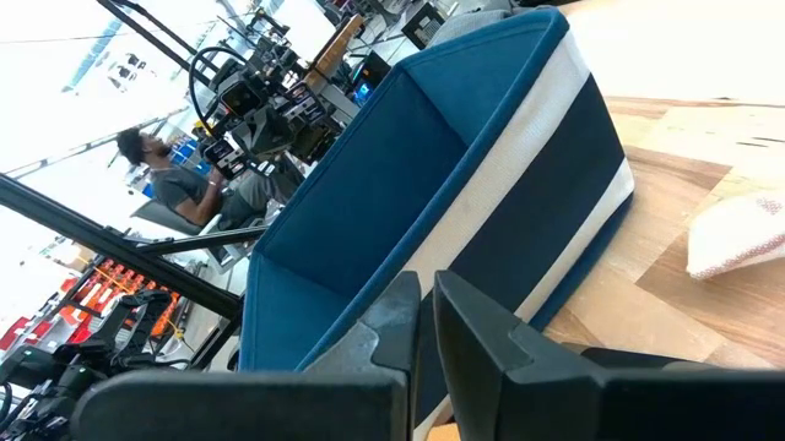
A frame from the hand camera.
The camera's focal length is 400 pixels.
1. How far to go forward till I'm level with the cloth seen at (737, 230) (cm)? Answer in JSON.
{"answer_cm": 8.3}
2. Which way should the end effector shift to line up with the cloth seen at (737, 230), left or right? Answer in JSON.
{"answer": "right"}
